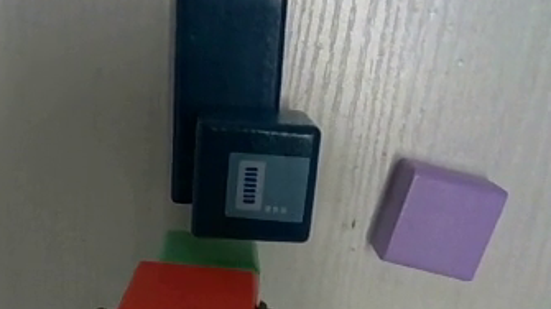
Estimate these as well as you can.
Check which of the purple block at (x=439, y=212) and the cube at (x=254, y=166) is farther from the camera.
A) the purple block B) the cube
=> A
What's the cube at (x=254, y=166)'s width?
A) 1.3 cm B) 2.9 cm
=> B
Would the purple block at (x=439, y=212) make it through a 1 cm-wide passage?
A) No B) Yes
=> A
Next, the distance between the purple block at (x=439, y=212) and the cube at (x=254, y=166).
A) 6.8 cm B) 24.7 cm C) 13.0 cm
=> A
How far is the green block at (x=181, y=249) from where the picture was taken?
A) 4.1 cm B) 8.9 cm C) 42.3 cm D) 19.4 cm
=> D
